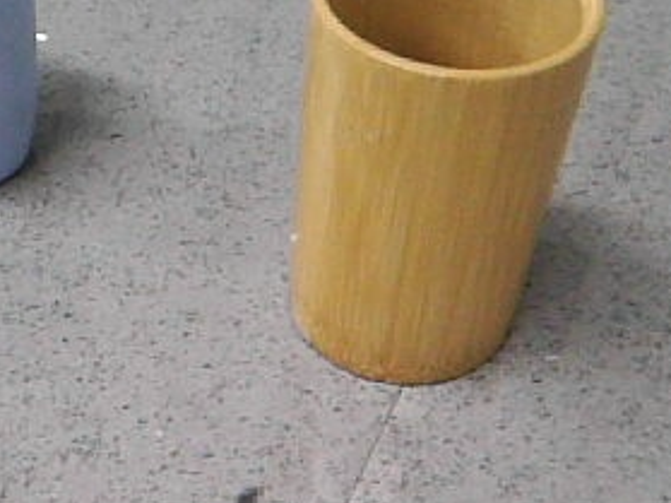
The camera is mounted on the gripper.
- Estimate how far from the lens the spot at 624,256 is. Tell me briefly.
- 458 mm or so.
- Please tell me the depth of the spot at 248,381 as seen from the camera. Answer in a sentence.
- It's about 404 mm away.
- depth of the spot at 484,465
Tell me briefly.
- Roughly 386 mm.
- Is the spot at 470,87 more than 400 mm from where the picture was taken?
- no
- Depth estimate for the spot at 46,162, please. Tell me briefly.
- Roughly 477 mm.
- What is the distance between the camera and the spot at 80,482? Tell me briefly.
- 370 mm, roughly.
